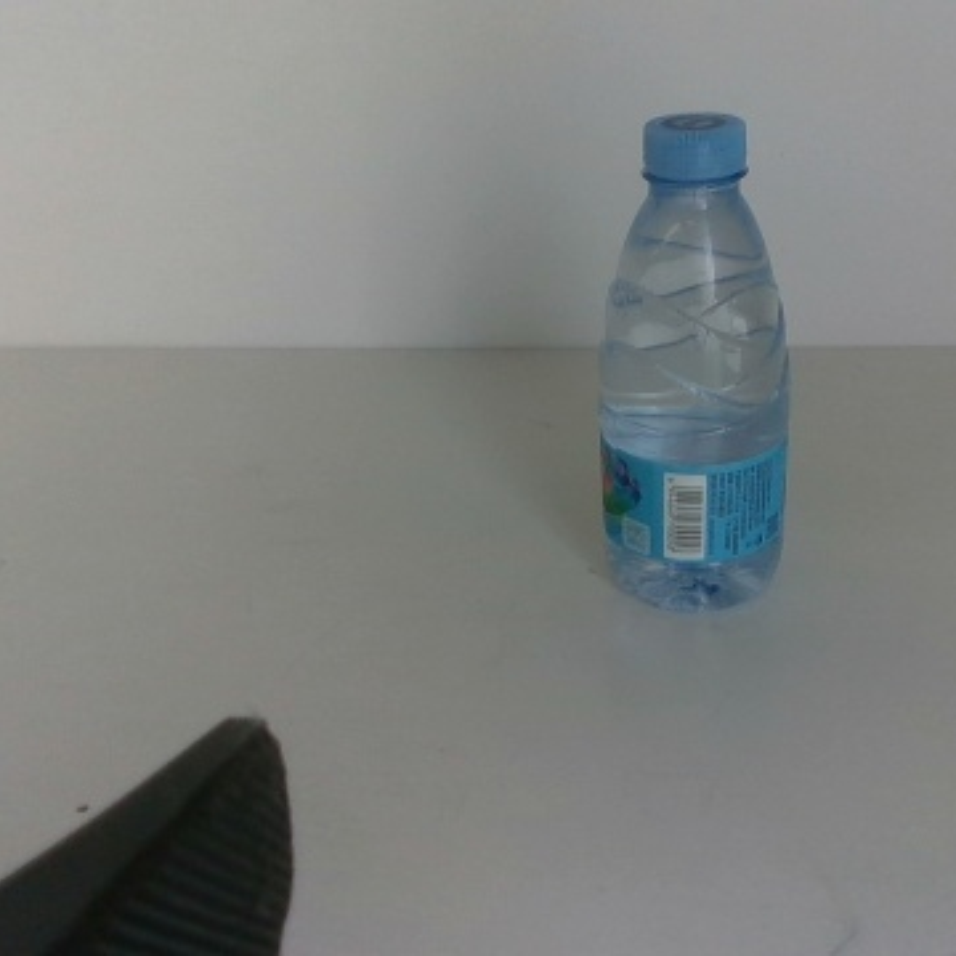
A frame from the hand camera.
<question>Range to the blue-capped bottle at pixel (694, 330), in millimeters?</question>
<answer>363 millimeters</answer>
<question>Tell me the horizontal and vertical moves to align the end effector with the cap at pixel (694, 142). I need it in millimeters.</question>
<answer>Right: 23 millimeters, up: 45 millimeters</answer>
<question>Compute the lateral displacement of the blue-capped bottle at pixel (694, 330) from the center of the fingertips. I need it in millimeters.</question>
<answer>Right: 25 millimeters</answer>
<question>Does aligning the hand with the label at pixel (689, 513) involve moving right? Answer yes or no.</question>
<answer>Yes</answer>
